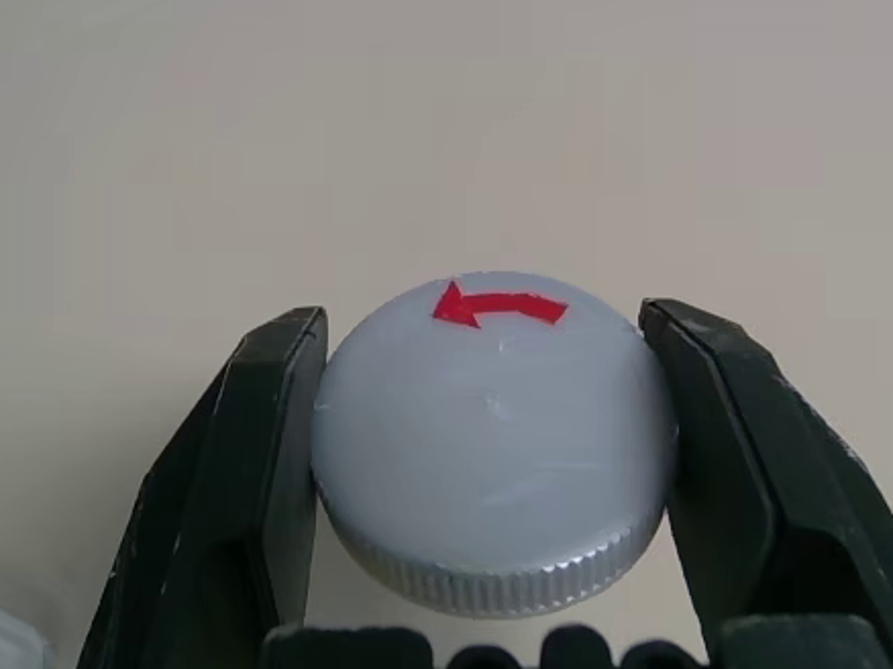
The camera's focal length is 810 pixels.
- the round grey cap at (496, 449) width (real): 4.8 cm
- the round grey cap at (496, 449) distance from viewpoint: 10.1 cm
